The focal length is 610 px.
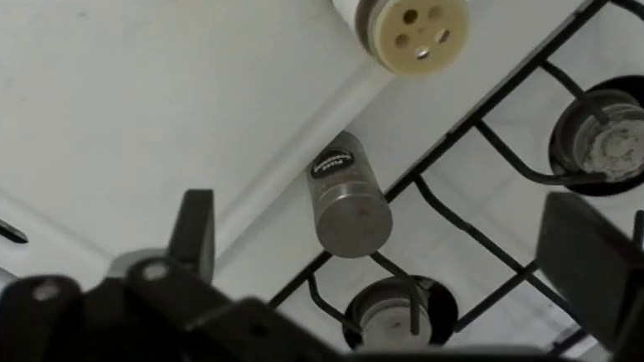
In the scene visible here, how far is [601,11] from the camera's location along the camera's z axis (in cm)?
42.1

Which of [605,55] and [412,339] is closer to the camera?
[605,55]

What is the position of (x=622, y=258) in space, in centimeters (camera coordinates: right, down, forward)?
(6.1, 1.6, 13.4)

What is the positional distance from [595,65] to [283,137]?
234 mm

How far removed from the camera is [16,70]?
1.096 ft

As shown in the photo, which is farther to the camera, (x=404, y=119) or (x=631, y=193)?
(x=631, y=193)

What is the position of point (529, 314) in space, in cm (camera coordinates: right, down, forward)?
(17.1, 11.1, 53.7)

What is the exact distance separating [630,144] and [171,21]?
34.8 centimetres

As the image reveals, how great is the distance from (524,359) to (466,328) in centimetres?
45.6

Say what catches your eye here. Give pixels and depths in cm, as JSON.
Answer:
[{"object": "tan-capped jar", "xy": [401, 6], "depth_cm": 23.9}, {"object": "smooth white cover", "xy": [55, 80], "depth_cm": 34.0}, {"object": "grey-lidded jar", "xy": [346, 189], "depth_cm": 35.6}]

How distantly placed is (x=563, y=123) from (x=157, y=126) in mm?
301

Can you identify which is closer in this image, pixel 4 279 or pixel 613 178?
pixel 4 279

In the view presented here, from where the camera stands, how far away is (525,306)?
1.737 feet

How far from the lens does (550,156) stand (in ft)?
1.61

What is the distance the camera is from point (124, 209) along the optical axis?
1.282 ft

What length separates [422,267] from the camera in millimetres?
514

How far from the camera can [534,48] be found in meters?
0.42

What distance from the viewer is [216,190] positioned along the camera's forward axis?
1.290 ft
